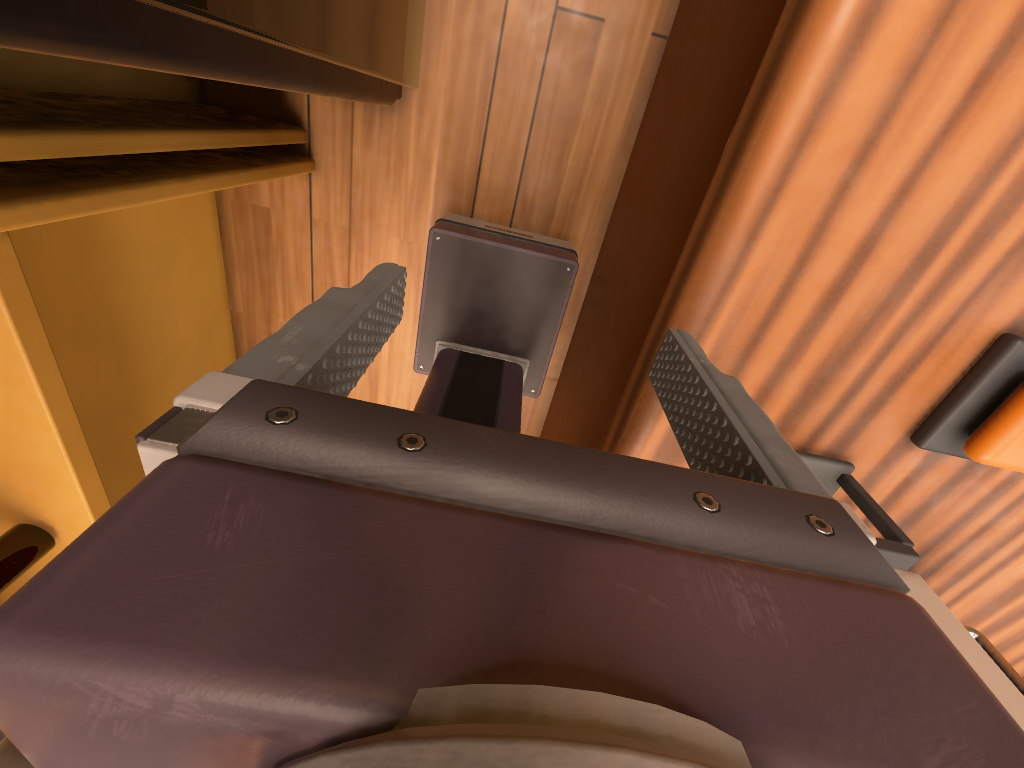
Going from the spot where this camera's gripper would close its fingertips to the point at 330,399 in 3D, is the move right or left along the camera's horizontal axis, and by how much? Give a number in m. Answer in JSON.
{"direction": "left", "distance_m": 0.040}

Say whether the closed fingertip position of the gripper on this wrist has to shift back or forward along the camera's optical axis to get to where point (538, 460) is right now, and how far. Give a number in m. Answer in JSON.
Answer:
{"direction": "back", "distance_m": 0.111}

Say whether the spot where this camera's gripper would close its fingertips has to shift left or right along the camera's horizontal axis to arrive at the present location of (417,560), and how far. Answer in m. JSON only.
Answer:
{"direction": "left", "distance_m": 0.020}

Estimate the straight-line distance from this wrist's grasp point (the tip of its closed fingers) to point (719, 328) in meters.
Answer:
0.39

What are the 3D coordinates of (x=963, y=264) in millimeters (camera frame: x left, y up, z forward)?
(-472, 125, 449)

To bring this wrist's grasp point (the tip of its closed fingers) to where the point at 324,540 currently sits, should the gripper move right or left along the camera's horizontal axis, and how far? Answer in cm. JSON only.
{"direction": "left", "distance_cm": 3.1}

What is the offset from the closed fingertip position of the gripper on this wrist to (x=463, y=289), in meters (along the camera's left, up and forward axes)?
(0.139, 0.227, 0.966)

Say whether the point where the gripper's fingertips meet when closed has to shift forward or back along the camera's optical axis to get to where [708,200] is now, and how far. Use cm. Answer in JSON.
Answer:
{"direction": "forward", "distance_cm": 29.9}

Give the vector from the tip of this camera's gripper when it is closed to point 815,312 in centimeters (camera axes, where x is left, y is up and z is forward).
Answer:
(-33.2, 5.5, 29.9)

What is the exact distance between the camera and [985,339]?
0.49m

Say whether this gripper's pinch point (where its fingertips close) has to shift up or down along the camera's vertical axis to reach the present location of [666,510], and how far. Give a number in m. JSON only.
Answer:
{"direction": "down", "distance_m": 0.046}

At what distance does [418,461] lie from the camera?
66mm

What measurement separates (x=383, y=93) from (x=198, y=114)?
414 millimetres

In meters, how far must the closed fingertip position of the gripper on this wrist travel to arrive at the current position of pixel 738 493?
0.12

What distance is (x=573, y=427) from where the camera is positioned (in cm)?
115.4

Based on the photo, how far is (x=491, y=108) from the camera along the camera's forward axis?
114.2 centimetres

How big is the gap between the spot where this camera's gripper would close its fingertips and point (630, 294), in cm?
77.4

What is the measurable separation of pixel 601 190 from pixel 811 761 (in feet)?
4.42

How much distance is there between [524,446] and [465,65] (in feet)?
4.33

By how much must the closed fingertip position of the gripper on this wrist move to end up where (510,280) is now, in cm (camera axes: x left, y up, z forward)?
(1.3, 24.7, 94.7)
